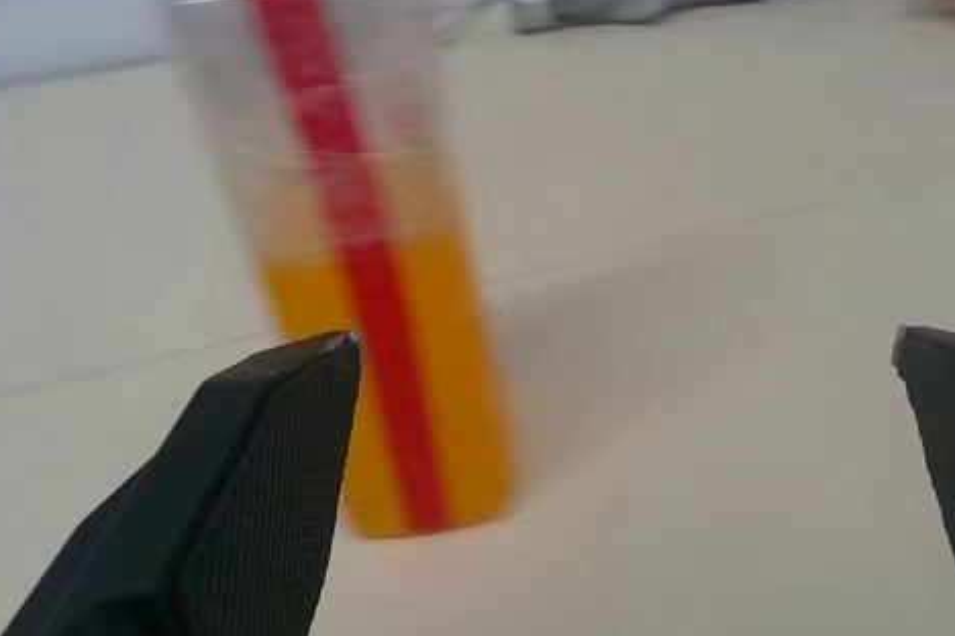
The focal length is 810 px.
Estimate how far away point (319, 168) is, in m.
0.155
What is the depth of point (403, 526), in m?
0.195
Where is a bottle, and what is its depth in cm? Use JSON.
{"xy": [303, 29], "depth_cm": 14.2}
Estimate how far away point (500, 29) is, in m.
0.563
